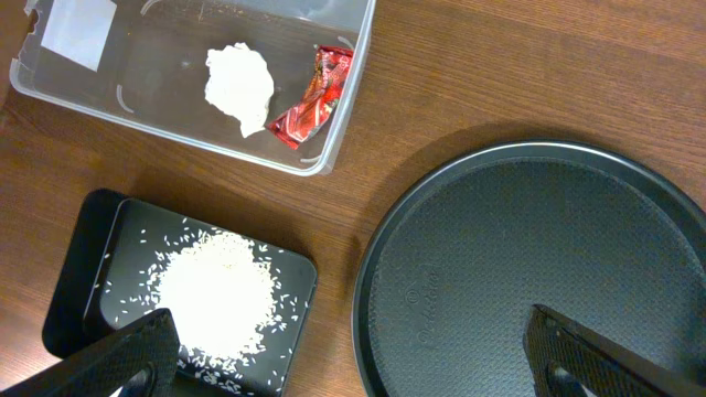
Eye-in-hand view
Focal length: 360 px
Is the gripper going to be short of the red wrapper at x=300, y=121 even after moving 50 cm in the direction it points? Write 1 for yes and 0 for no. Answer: 0
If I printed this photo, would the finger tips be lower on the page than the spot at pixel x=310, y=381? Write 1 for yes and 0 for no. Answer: 0.
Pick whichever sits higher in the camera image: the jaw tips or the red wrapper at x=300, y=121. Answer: In the camera image, the red wrapper at x=300, y=121 appears higher than the jaw tips.
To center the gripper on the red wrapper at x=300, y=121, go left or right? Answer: Easy: left.
